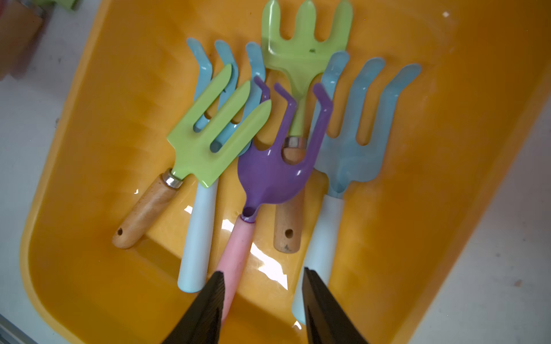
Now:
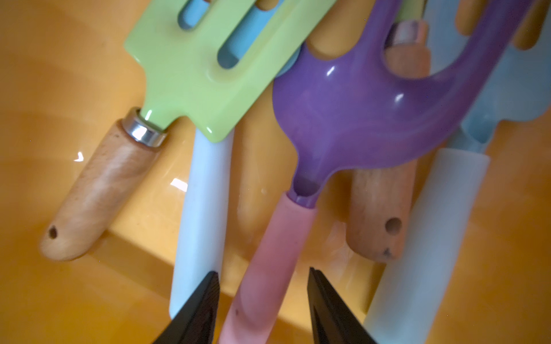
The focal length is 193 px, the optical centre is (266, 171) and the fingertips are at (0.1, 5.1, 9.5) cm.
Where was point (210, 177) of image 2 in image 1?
[203, 205]
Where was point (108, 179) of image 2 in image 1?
[152, 204]
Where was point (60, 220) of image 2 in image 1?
[124, 225]
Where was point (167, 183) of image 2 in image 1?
[182, 208]
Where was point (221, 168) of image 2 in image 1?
[208, 201]
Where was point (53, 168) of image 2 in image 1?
[123, 197]
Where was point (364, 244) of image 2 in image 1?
[276, 243]
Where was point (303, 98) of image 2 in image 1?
[251, 167]
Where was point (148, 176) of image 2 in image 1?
[171, 203]
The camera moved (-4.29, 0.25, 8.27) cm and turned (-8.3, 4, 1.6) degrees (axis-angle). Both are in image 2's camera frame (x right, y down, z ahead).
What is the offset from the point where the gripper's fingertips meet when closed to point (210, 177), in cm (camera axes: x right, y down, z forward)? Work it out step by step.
In image 1: (203, 205)
Lens distortion: small
Without the rotation = (203, 205) rotated by (8.3, -4, -1.6) degrees = (189, 179)
Shift in x = 189 − 210 = -21 px
Pixels from centre = 189 − 266 = -77 px
Depth = (focal length × move right − pixels from centre × move ahead) ÷ shift = (193 × (-4.29) − (-77) × 8.27) ÷ (-21) = (-827.97 − (-636.79)) ÷ (-21) = -191.18 ÷ (-21) = 9.1 cm
Right of the camera = (x − centre x) × depth ÷ focal length = (210 − 266) × 9.1 ÷ 193 = -2.6 cm
Down from the camera = (y − centre y) × depth ÷ focal length = (177 − 171) × 9.1 ÷ 193 = 0.3 cm
Offset = (right, down, depth) − fingertips = (-2.6, 0.3, 9.1) − (0.1, 5.1, 9.5) = (-2.7, -4.8, -0.4) cm
Between the fingers? no
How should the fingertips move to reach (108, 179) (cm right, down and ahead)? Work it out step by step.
In image 1: (152, 204)
Lens distortion: small
Without the rotation = (152, 204) rotated by (8.3, -4, -1.6) degrees = (136, 180)
Shift in x = 136 − 108 = 28 px
Pixels from centre = 136 − 266 = -130 px
Depth = (focal length × move right − pixels from centre × move ahead) ÷ shift = (193 × (-4.29) − (-130) × 8.27) ÷ 28 = (-827.97 − (-1075.1)) ÷ 28 = 247.13 ÷ 28 = 8.8 cm
Right of the camera = (x − centre x) × depth ÷ focal length = (108 − 266) × 8.8 ÷ 193 = -7.2 cm
Down from the camera = (y − centre y) × depth ÷ focal length = (179 − 171) × 8.8 ÷ 193 = 0.4 cm
Offset = (right, down, depth) − fingertips = (-7.2, 0.4, 8.8) − (0.1, 5.1, 9.5) = (-7.3, -4.7, -0.7) cm
Between the fingers? no
